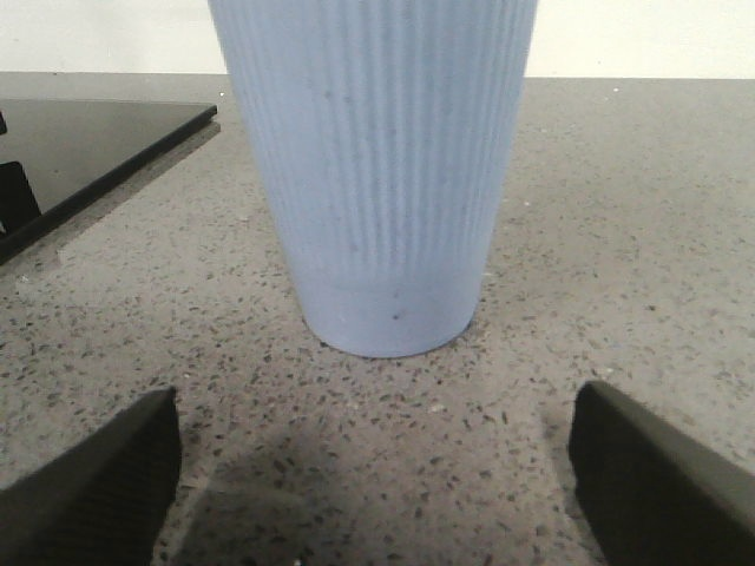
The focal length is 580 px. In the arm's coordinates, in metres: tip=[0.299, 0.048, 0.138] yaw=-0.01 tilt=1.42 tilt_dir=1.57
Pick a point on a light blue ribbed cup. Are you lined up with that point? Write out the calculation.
Light blue ribbed cup: pixel (379, 105)
Spot straight below the gripper: (392, 500)
Error right in the picture ≈ 0.004 m
Error up in the picture ≈ 0.028 m
Picture right, in the arm's axes = (cos(yaw), sin(yaw)) = (cos(-0.01), sin(-0.01)) = (1.000, -0.010)
Picture up, in the arm's axes = (-sin(yaw), cos(yaw)) = (0.010, 1.000)
Move = error right × picture right + error up × picture up = 0.004 × (1.000, -0.010) + 0.028 × (0.010, 1.000) = (0.004, 0.028) m
New position = tip + move = (0.299, 0.048) + (0.004, 0.028) = (0.303, 0.076) m
Length of the move = √(0.004² + 0.028²) = 0.028 m
Lined up (within 0.02 m)? 0.028 ≥ 0.02, so no
